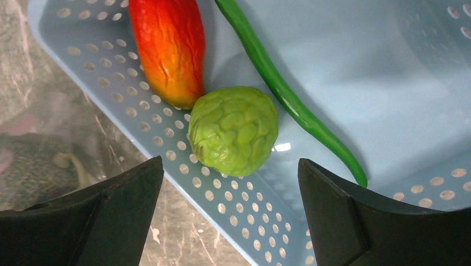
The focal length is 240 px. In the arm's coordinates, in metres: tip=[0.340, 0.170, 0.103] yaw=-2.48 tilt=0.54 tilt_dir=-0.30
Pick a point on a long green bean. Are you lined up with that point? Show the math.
Long green bean: at (291, 105)
Going straight down, the gripper lands at: (241, 146)
Offset right in the image: about 0.026 m
Offset up in the image: about 0.015 m
Image right, in the arm's axes = (cos(yaw), sin(yaw)) = (cos(-2.48), sin(-2.48)) = (-0.789, -0.614)
Image up, in the arm's axes = (-sin(yaw), cos(yaw)) = (0.614, -0.789)
Move = offset right * image right + offset up * image up = 0.026 * (-0.789, -0.614) + 0.015 * (0.614, -0.789) = (-0.011, -0.028) m
Goal = tip + move = (0.340, 0.170) + (-0.011, -0.028) = (0.329, 0.142) m
Length of the move = sqrt((-0.011)^2 + (-0.028)^2) = 0.030 m
Lined up (within 0.02 m)? 0.030 >= 0.02, so no
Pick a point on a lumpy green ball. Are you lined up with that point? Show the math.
Lumpy green ball: at (233, 130)
Going straight down, the gripper lands at: (241, 146)
Offset right in the image: about -0.006 m
Offset up in the image: about 0.011 m
Image right, in the arm's axes = (cos(yaw), sin(yaw)) = (cos(-2.48), sin(-2.48)) = (-0.789, -0.614)
Image up, in the arm's axes = (-sin(yaw), cos(yaw)) = (0.614, -0.789)
Move = offset right * image right + offset up * image up = -0.006 * (-0.789, -0.614) + 0.011 * (0.614, -0.789) = (0.011, -0.005) m
Goal = tip + move = (0.340, 0.170) + (0.011, -0.005) = (0.351, 0.165) m
Length of the move = sqrt(0.011^2 + (-0.005)^2) = 0.012 m
Lined up (within 0.02 m)? 0.012 < 0.02, so yes
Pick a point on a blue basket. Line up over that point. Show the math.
Blue basket: at (222, 205)
Going straight down, the gripper lands at: (241, 146)
Offset right in the image: about -0.017 m
Offset up in the image: about -0.059 m
Image right, in the arm's axes = (cos(yaw), sin(yaw)) = (cos(-2.48), sin(-2.48)) = (-0.789, -0.614)
Image up, in the arm's axes = (-sin(yaw), cos(yaw)) = (0.614, -0.789)
Move = offset right * image right + offset up * image up = -0.017 * (-0.789, -0.614) + (-0.059) * (0.614, -0.789) = (-0.023, 0.057) m
Goal = tip + move = (0.340, 0.170) + (-0.023, 0.057) = (0.317, 0.227) m
Length of the move = sqrt((-0.023)^2 + 0.057^2) = 0.061 m
Already lined up (within 0.02 m)? 0.061 >= 0.02, so no
